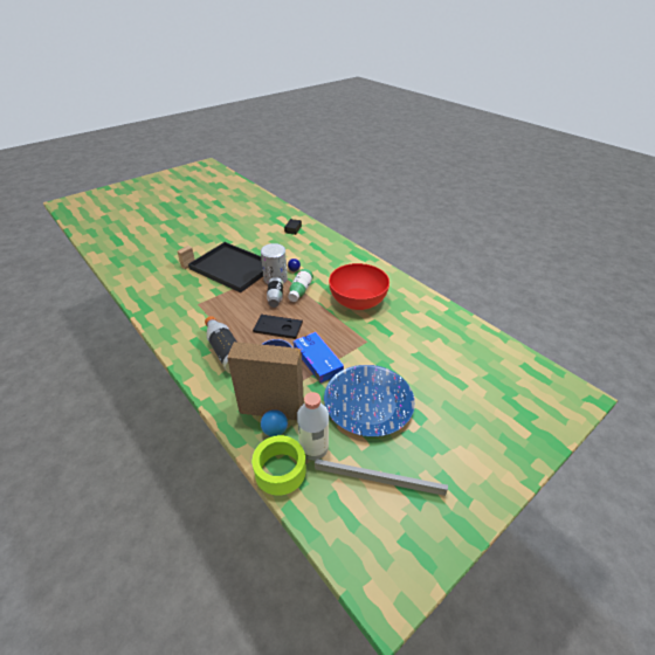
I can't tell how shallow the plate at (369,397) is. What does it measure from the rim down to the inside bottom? 0.016 m
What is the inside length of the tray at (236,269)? 0.217 m
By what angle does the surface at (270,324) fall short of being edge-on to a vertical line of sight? 90 deg
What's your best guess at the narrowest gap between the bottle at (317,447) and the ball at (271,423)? 0.036 m
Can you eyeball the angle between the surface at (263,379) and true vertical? 0 deg
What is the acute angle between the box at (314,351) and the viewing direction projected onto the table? 31 deg
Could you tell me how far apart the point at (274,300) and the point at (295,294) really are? 0.064 m
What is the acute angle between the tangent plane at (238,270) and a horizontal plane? 0 deg
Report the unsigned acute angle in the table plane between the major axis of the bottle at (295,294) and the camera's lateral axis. 73 deg
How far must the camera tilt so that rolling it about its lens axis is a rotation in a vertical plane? 42 deg
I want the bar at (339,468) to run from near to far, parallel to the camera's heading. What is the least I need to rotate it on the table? 78 deg
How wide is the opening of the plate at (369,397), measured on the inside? 0.203 m
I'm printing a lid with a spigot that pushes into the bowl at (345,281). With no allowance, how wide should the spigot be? 0.169 m
